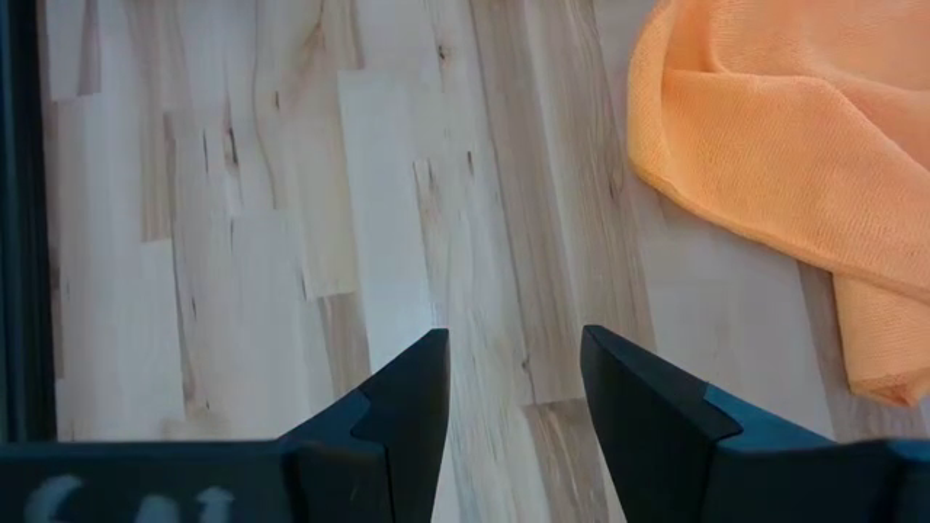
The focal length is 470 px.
Describe the move, relative to the hand, that would put the fingertips at the orange towel @ <786, 160>. (in cm) Reply in plain English. 17.0 cm to the right, 2.2 cm up and 17.4 cm forward in the hand's frame.
